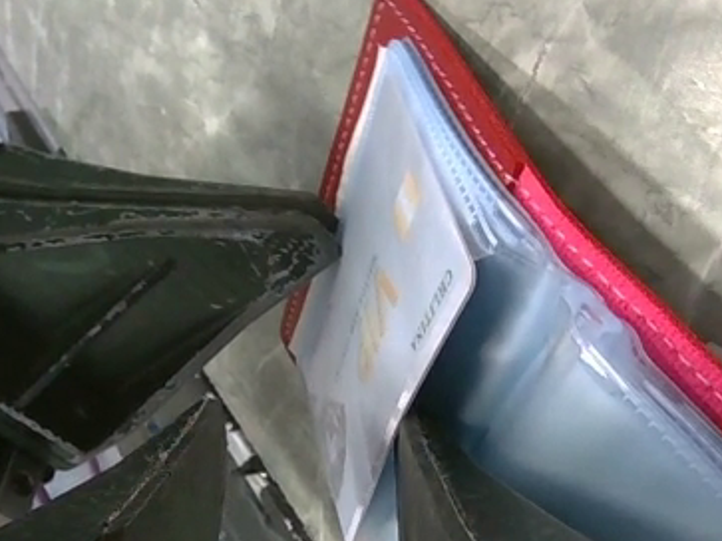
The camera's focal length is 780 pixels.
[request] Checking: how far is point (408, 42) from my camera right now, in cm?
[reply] That's 14.4 cm.
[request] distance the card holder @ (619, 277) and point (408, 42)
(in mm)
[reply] I get 61 mm.
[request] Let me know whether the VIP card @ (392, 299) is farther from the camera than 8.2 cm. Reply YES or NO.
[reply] YES
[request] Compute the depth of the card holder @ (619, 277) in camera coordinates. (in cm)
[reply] 11.0 cm from the camera.
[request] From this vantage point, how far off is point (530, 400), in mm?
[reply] Its depth is about 123 mm.
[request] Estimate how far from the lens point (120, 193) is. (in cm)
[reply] 16.8 cm or so.
